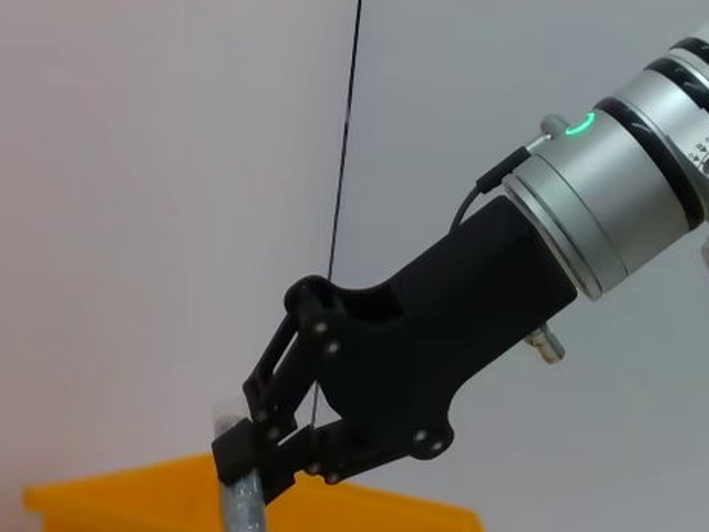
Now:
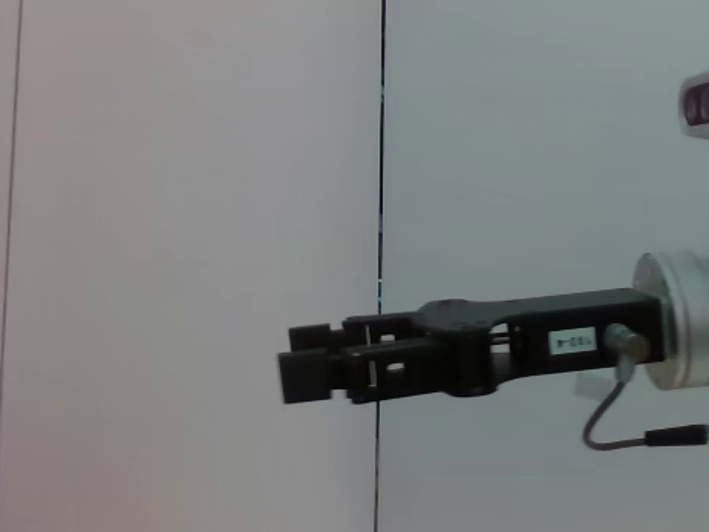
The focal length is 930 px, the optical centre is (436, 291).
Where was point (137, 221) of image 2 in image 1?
[93, 38]
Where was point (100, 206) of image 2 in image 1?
[55, 15]
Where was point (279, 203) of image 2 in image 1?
[245, 46]
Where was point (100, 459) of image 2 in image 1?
[39, 276]
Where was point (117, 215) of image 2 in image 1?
[72, 28]
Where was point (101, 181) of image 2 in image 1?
out of view
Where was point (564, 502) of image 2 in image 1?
[503, 380]
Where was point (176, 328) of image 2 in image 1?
[127, 158]
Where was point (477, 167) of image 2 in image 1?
[453, 38]
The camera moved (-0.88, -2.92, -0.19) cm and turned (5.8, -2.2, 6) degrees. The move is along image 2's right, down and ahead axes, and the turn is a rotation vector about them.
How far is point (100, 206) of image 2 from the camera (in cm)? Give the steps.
Match in image 1: (55, 15)
Lens distortion: small
With the camera's turn undone = (55, 15) rotated by (-5.8, 2.2, -6) degrees = (83, 156)
Parallax in y = 156 - 206 = -50 px
Pixels from centre = 156 - 291 = -135 px
Depth = (focal length * move down - pixels from centre * move ahead) / parallax = (930 * (-2.92) - (-135) * (-0.19)) / (-50) = (-2715.6 - 25.65) / (-50) = -2741.25 / (-50) = 54.8 cm
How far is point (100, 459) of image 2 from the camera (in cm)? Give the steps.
Match in image 1: (39, 276)
Lens distortion: small
With the camera's turn undone = (39, 276) rotated by (-5.8, 2.2, -6) degrees = (84, 409)
Parallax in y = 409 - 459 = -50 px
Pixels from centre = 409 - 291 = 118 px
Depth = (focal length * move down - pixels from centre * move ahead) / parallax = (930 * (-2.92) - 118 * (-0.19)) / (-50) = (-2715.6 - (-22.42)) / (-50) = -2693.18 / (-50) = 53.9 cm
